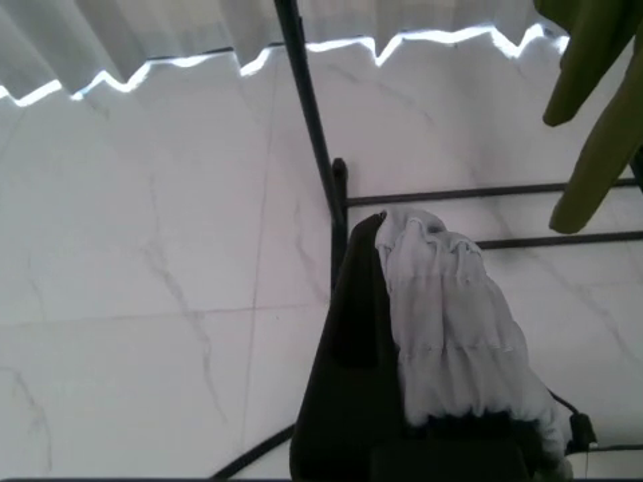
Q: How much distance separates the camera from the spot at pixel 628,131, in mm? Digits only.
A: 430
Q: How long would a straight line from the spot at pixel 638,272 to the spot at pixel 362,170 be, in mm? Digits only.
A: 647
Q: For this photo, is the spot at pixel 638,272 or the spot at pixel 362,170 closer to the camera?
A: spot at pixel 638,272
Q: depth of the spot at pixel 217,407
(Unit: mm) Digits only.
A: 837
